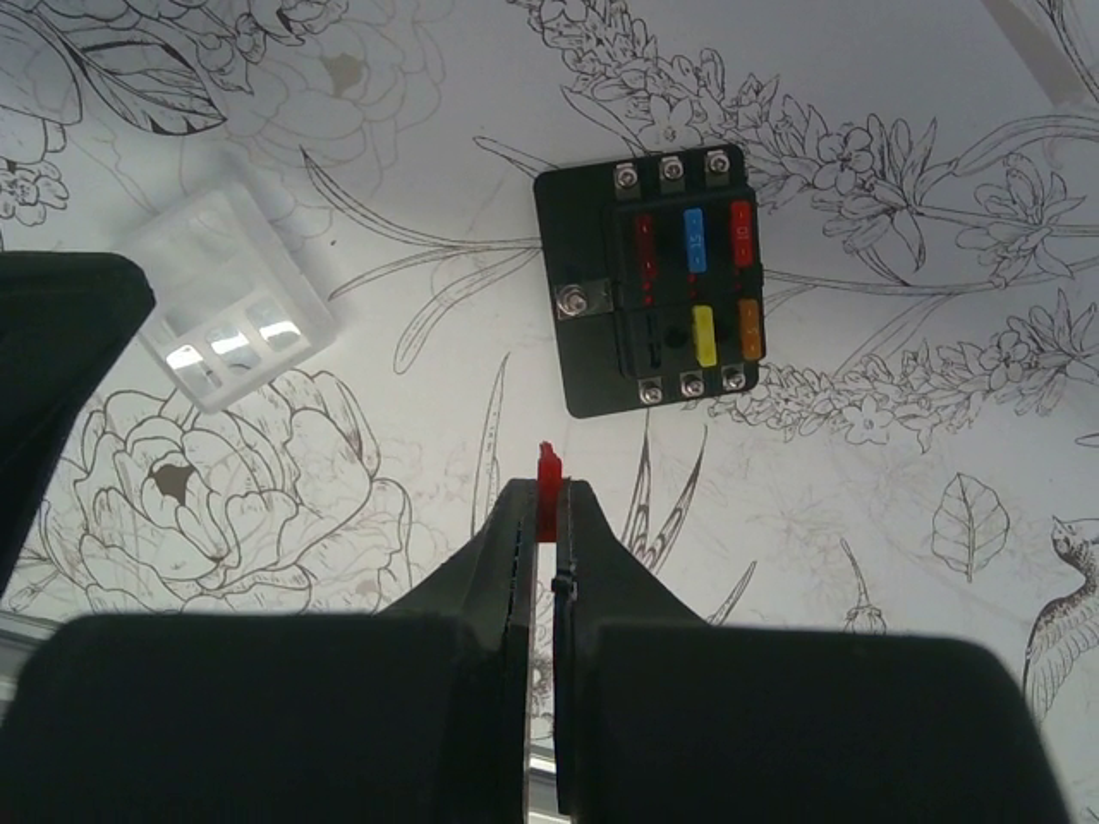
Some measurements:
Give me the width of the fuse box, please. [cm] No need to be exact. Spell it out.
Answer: seven centimetres
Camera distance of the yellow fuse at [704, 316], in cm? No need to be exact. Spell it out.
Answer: twenty-one centimetres
